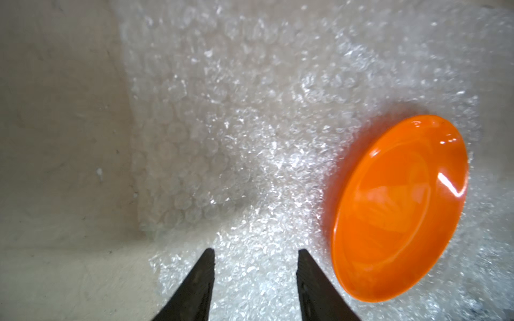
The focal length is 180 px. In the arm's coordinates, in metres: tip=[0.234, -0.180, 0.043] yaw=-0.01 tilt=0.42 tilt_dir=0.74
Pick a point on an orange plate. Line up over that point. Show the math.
Orange plate: at (400, 207)
Spot straight below the gripper: (241, 226)
Error right in the image ≈ 0.146 m
Error up in the image ≈ -0.006 m (as if seen from straight overhead; perspective puts the point's pixel above the landing spot)
Image right, in the arm's axes = (cos(yaw), sin(yaw)) = (cos(-0.01), sin(-0.01)) = (1.000, -0.010)
Image up, in the arm's axes = (-sin(yaw), cos(yaw)) = (0.010, 1.000)
Move = error right * image right + error up * image up = 0.146 * (1.000, -0.010) + (-0.006) * (0.010, 1.000) = (0.146, -0.007) m
Target = tip + move = (0.234, -0.180) + (0.146, -0.007) = (0.380, -0.187) m
Distance to move = sqrt(0.146^2 + (-0.007)^2) = 0.146 m
Lined up to begin with (within 0.02 m)? 0.146 >= 0.02, so no
